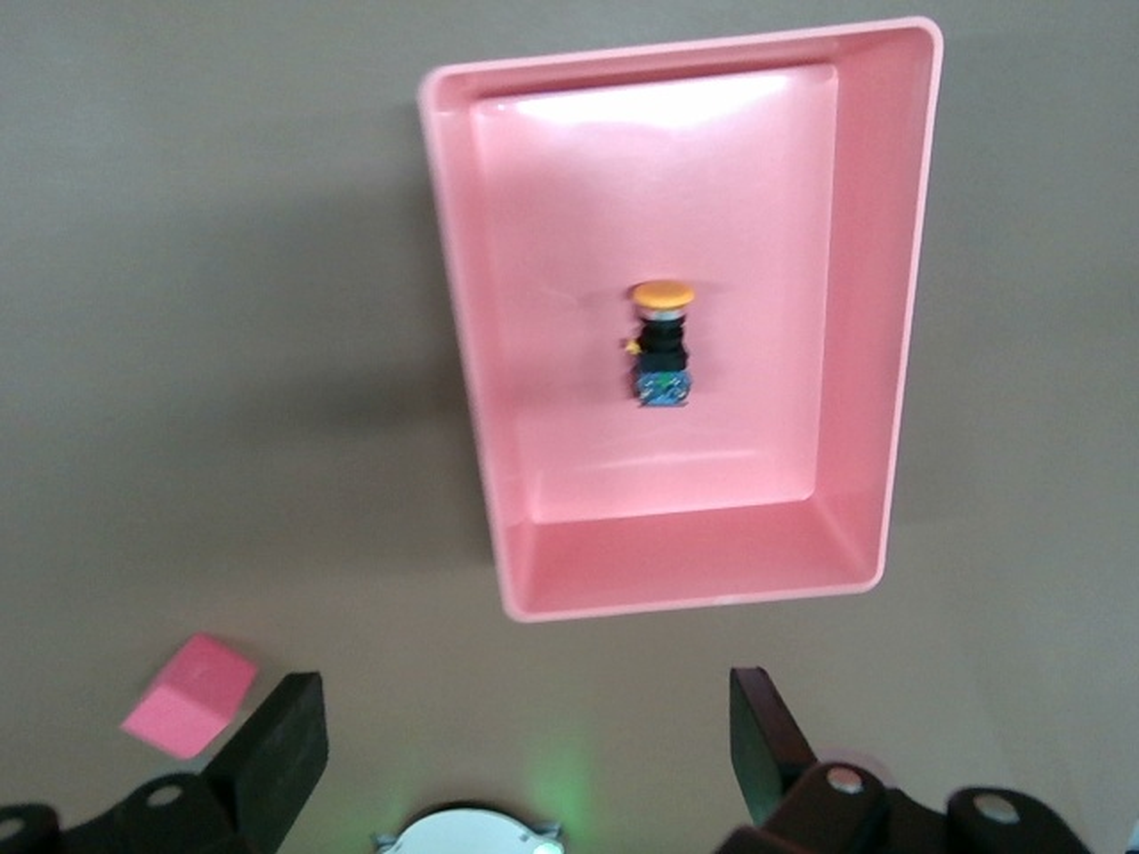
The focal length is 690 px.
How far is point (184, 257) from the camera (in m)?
0.442
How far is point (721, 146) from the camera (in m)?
0.418
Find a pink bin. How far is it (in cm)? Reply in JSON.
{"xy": [753, 168], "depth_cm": 42.3}
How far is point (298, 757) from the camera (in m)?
0.135
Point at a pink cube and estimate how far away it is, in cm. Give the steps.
Position in the image: (191, 701)
Edge pixels: (159, 675), (226, 724)
Span in pixels = sqrt((226 - 159)**2 + (724 - 675)**2) = 83 px
Actual span ~ 6.4 cm
Distance from the camera = focal length * actual span / span in pixels = 690 * 6.4 / 83 = 53.2 cm
